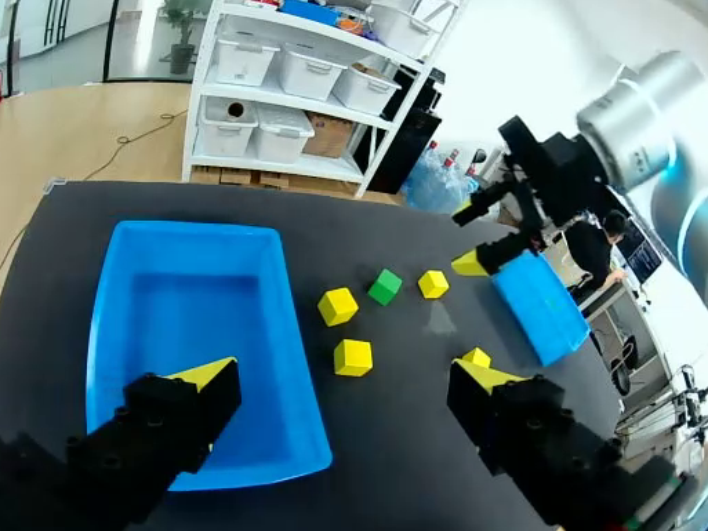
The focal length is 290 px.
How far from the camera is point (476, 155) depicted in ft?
7.20

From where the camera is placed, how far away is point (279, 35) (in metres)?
1.25

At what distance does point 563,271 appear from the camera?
165.5cm

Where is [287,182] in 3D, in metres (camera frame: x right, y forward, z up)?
(-0.390, 1.639, 0.489)

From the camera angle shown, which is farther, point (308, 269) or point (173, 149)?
point (173, 149)

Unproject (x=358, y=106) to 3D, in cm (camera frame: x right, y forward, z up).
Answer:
(2.8, 138.8, 84.5)

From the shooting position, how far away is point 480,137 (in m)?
2.44

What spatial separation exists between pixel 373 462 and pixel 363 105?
61.20 inches

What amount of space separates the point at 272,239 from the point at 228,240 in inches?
1.77

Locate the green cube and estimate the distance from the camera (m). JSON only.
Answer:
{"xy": [385, 284], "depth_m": 0.370}

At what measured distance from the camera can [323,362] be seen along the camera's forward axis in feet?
0.97

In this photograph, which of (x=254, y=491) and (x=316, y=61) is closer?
(x=254, y=491)

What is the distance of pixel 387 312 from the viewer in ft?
1.24

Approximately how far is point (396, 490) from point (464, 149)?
2860 mm

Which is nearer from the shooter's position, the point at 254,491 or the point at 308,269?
the point at 254,491

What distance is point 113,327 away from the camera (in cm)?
18.2

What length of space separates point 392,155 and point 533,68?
1.85 m

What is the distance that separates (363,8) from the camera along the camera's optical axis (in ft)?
3.64
